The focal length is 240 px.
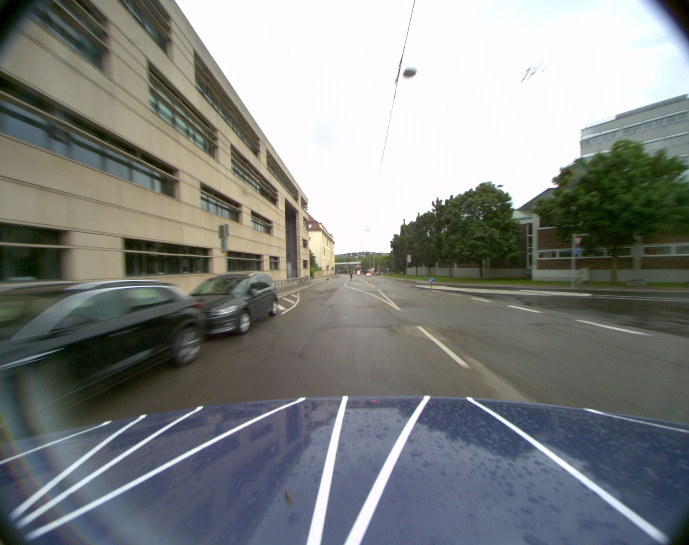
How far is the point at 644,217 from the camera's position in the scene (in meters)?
15.9

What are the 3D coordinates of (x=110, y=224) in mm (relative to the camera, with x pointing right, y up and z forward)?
(-9412, 2005, 9667)

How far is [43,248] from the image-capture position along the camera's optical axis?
8.25 m

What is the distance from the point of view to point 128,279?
11.0 m

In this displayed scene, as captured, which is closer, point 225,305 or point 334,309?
point 225,305

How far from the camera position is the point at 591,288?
64.8ft

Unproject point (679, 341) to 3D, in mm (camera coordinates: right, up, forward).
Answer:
(8797, -1745, 6375)

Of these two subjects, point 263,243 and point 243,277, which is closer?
point 243,277

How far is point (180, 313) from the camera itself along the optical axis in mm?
4409

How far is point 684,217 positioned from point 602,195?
470 centimetres

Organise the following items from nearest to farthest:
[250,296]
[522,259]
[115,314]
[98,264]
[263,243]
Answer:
[115,314]
[250,296]
[98,264]
[263,243]
[522,259]

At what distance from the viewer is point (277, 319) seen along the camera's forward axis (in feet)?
30.3

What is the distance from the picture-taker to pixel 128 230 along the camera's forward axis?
10436 mm

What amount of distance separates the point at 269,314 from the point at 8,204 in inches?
309

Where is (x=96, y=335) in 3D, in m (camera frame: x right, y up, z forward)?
(-3.31, -0.79, 3.21)

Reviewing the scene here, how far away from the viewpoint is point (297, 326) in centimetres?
797

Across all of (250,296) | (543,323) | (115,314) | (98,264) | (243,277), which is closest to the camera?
(115,314)

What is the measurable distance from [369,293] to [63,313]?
19.1 metres

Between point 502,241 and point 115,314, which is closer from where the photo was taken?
point 115,314

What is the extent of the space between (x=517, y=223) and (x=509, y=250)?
379 inches

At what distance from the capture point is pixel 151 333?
11.8ft

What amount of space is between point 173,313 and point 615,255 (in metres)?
29.1

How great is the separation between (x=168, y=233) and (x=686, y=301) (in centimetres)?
2865
